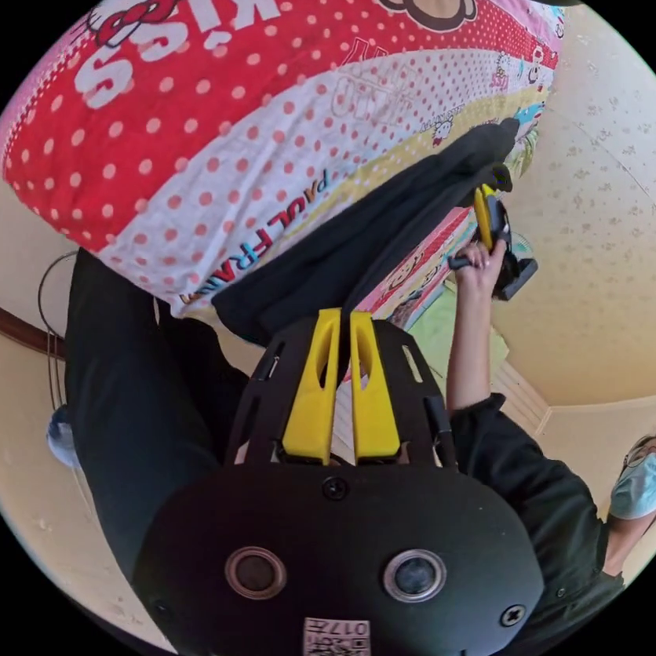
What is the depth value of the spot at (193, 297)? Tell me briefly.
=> The z-distance from the camera to the spot at (193, 297) is 17.7 centimetres.
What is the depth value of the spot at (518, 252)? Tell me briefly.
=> The z-distance from the camera to the spot at (518, 252) is 103.7 centimetres.
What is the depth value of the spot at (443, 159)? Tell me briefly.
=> The z-distance from the camera to the spot at (443, 159) is 27.1 centimetres.
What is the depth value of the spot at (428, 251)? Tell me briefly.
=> The z-distance from the camera to the spot at (428, 251) is 65.8 centimetres.
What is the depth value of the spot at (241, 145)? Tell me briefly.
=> The z-distance from the camera to the spot at (241, 145) is 10.4 centimetres.
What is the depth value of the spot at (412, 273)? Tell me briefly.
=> The z-distance from the camera to the spot at (412, 273) is 69.8 centimetres.
